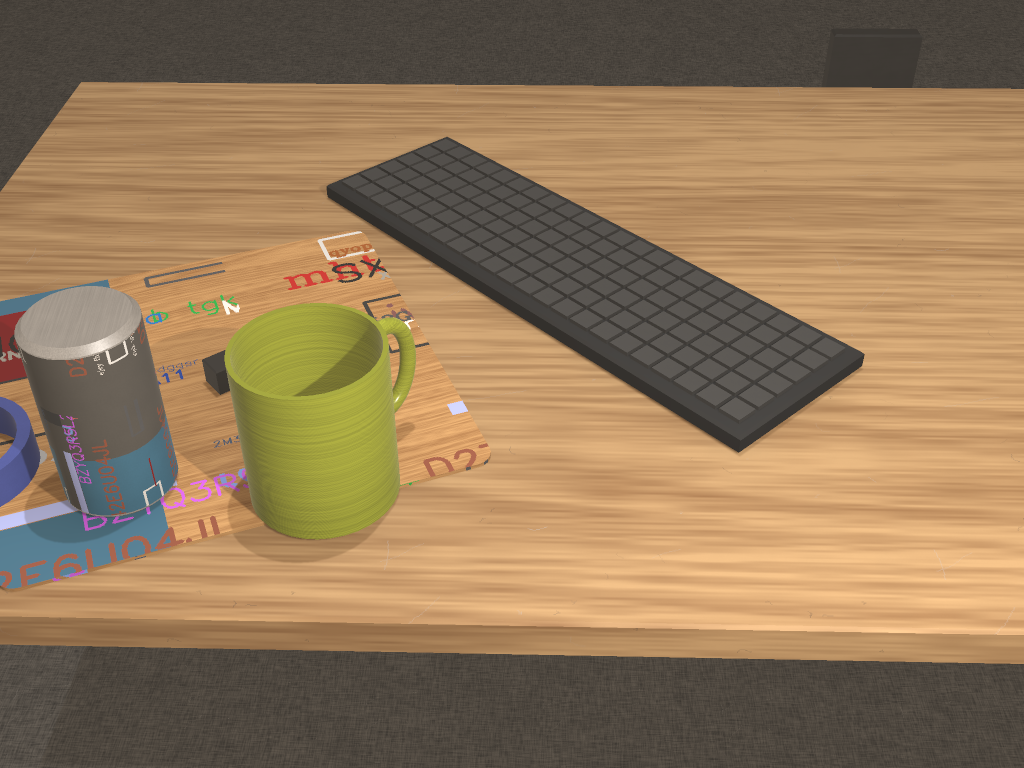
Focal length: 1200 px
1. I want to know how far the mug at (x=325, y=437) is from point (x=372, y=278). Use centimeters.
approximately 27.8 centimeters
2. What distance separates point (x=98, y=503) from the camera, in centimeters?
approximately 68.5 centimeters
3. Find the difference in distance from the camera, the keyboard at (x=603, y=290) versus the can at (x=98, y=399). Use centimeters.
approximately 21.3 centimeters
